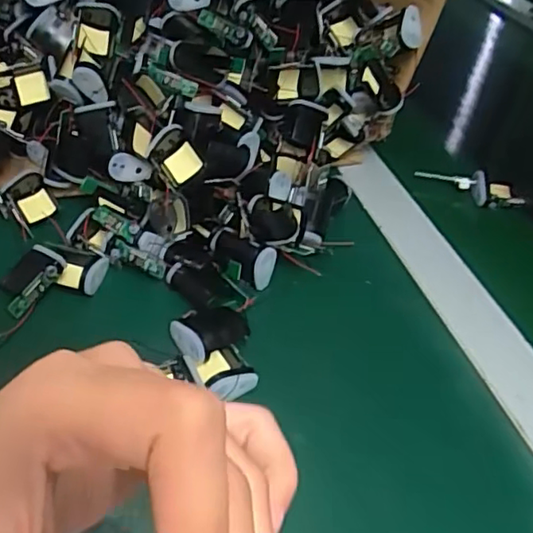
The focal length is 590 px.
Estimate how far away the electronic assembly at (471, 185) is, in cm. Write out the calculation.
Edge pixels: (413, 174), (526, 205)
Actual size: about 10.9 cm
Size in pixels = sqrt((526 - 413)^2 + (205 - 174)^2) = 117 px
Distance = focal length * actual size / size in pixels = 590 * 10.9 / 117 = 55.0 cm
